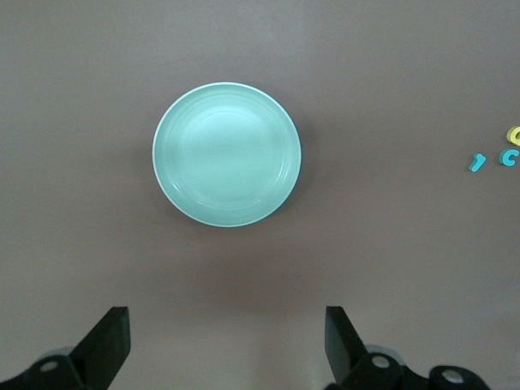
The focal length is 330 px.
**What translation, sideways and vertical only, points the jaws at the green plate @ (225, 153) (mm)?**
left by 23 millimetres and up by 83 millimetres

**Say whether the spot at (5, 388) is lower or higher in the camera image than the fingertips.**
lower

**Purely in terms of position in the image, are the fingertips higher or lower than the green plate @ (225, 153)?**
lower

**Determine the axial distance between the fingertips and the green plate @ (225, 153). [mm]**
308 millimetres

